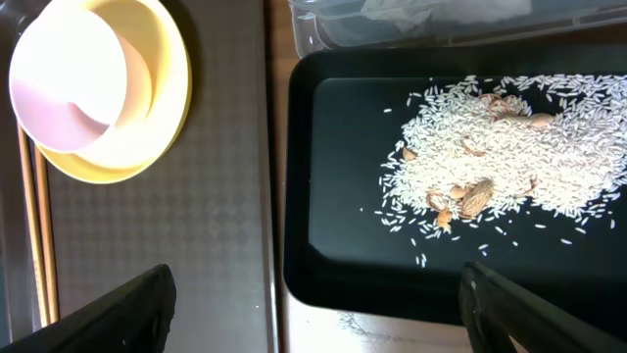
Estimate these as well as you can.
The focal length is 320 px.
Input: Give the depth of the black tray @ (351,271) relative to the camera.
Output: Estimated at 10.5 inches.
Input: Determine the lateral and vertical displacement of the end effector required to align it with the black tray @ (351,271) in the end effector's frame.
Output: The gripper should go 1.3 inches right and 4.4 inches down.
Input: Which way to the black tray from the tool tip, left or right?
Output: Right, no doubt.
